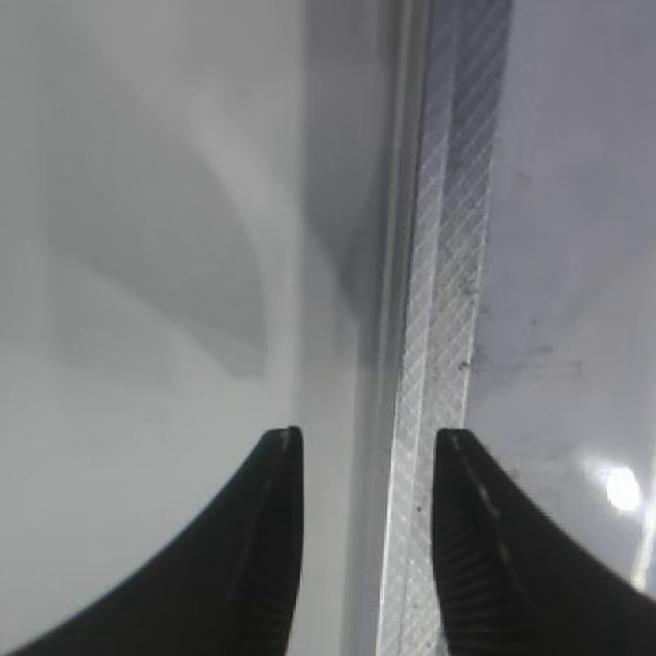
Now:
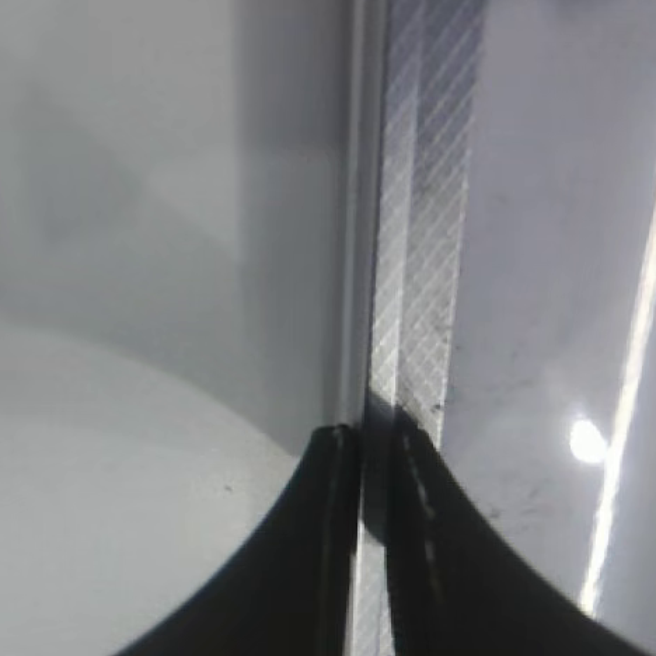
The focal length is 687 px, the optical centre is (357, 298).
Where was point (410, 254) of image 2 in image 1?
[443, 222]
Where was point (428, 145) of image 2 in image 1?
[461, 126]
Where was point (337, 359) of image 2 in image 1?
[379, 319]
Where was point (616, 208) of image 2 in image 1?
[625, 192]
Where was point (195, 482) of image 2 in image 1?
[254, 424]
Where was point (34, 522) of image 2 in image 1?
[120, 448]
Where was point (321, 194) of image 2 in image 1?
[370, 172]
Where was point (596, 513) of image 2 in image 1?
[611, 478]
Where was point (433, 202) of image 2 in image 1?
[464, 177]
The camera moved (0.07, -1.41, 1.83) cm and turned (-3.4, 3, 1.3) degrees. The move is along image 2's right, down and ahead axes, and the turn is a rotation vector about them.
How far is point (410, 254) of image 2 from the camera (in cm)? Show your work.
In image 1: (443, 222)
Lens distortion: small
Corrected for the turn = (443, 222) rotated by (3.4, -3, -1.3) degrees = (405, 179)
Disparity in y = 179 - 254 = -75 px
Pixels from centre = 179 - 298 = -119 px
Depth = (focal length * move down - pixels from centre * move ahead) / disparity = (687 * (-1.41) - (-119) * 1.83) / (-75) = (-968.67 - (-217.77)) / (-75) = -750.9 / (-75) = 10.0 cm
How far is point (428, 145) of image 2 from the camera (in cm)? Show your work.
In image 1: (461, 126)
Lens distortion: small
Corrected for the turn = (461, 126) rotated by (3.4, -3, -1.3) degrees = (421, 81)
Disparity in y = 81 - 145 = -64 px
Pixels from centre = 81 - 298 = -217 px
Depth = (focal length * move down - pixels from centre * move ahead) / disparity = (687 * (-1.41) - (-217) * 1.83) / (-64) = (-968.67 - (-397.11)) / (-64) = -571.56 / (-64) = 8.9 cm
